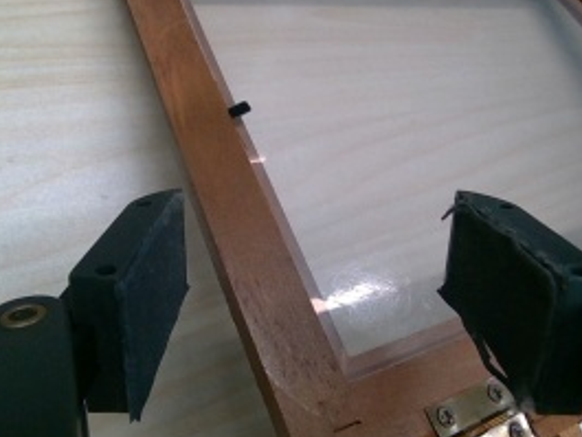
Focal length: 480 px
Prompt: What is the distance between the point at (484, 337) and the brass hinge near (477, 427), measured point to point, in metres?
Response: Approximately 0.024 metres

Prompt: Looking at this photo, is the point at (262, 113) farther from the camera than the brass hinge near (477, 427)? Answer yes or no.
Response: Yes

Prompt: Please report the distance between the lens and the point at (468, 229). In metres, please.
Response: Approximately 0.096 metres

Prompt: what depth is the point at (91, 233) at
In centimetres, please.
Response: Approximately 14.1 centimetres

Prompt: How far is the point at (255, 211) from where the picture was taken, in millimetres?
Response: Approximately 122 millimetres

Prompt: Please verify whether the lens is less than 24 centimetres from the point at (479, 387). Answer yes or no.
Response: Yes

